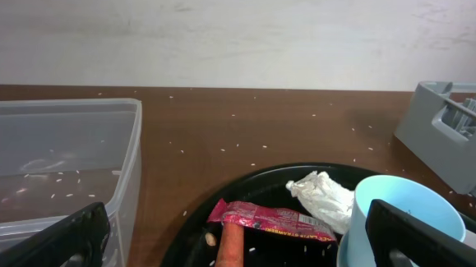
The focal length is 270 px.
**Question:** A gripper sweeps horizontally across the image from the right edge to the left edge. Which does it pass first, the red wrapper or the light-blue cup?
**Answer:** the light-blue cup

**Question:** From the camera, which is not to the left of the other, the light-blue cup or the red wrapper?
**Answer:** the light-blue cup

